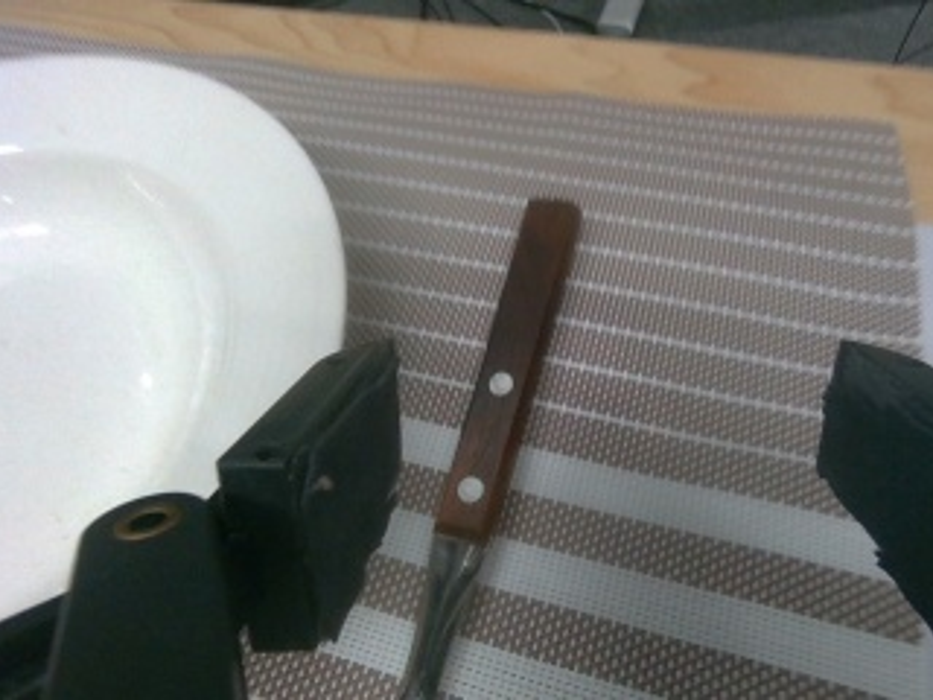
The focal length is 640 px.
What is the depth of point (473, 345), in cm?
17.2
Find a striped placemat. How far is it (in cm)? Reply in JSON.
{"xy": [686, 581], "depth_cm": 13.8}
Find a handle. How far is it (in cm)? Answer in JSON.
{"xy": [476, 482], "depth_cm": 14.5}
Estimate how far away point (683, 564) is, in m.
0.140
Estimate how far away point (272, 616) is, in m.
0.070
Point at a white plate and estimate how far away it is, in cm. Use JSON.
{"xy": [138, 304], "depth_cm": 17.4}
